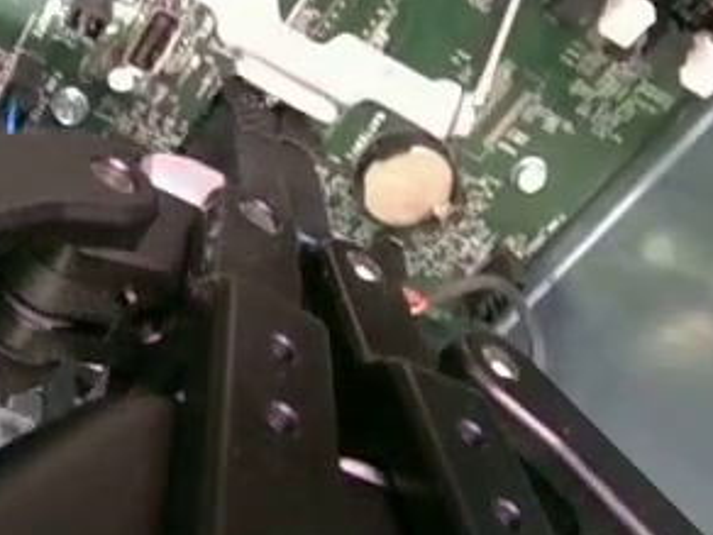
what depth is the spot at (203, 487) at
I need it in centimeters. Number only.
7.2
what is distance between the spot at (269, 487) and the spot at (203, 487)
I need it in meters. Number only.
0.006
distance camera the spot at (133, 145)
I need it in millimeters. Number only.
204
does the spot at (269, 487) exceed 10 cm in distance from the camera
No.
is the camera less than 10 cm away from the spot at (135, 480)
Yes.
